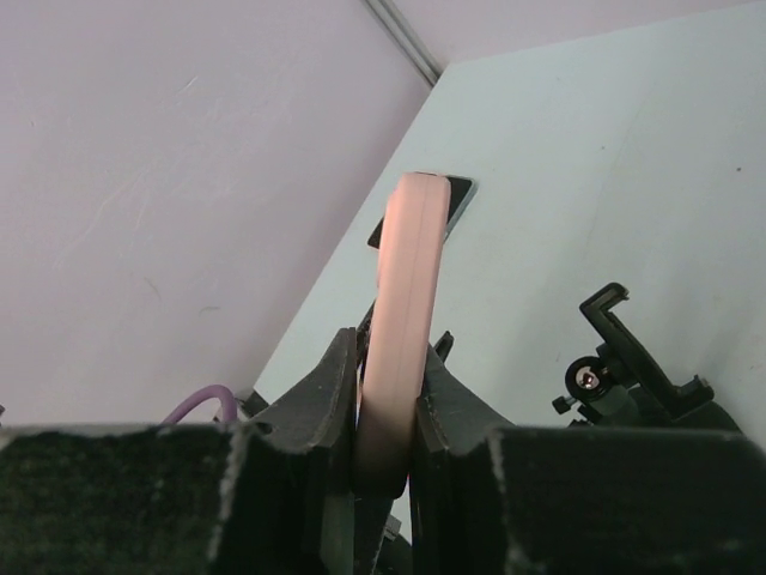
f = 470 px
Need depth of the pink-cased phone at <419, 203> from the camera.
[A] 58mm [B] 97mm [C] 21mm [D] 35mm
B

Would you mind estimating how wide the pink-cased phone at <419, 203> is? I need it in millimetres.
12mm

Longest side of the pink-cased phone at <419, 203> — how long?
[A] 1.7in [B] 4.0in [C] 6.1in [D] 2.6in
D

